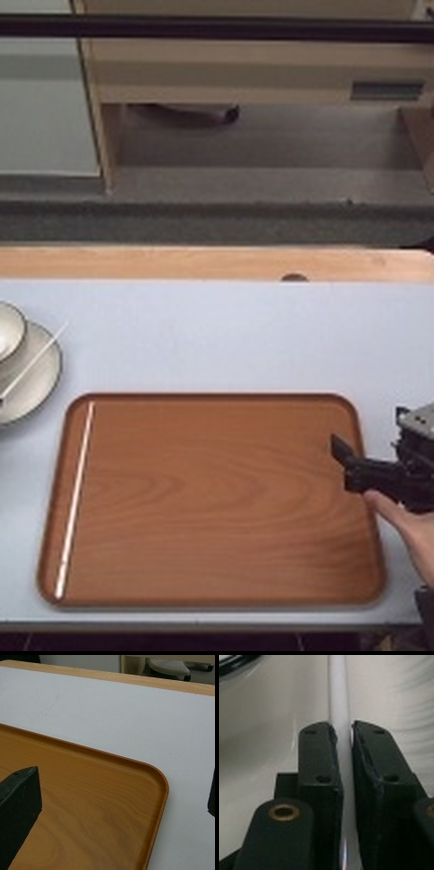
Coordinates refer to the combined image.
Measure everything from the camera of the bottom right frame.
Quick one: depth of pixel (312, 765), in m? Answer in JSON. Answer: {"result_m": 0.082}
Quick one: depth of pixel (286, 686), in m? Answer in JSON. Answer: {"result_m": 0.152}
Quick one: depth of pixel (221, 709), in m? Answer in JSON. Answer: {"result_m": 0.145}
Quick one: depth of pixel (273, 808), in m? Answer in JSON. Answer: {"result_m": 0.071}
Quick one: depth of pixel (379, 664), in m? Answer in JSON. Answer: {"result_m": 0.156}
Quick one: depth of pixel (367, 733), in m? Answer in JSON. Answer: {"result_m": 0.096}
